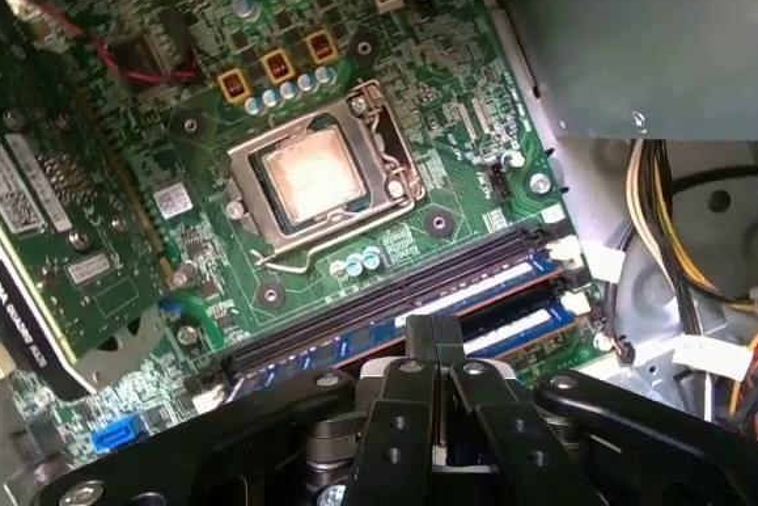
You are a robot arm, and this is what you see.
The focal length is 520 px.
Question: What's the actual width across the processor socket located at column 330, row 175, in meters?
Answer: 0.070 meters

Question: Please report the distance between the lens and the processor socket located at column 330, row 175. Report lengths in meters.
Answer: 0.201 meters

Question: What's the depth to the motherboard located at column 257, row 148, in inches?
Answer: 7.9 inches

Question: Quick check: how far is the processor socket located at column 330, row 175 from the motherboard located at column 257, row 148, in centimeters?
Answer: 3.0 centimeters

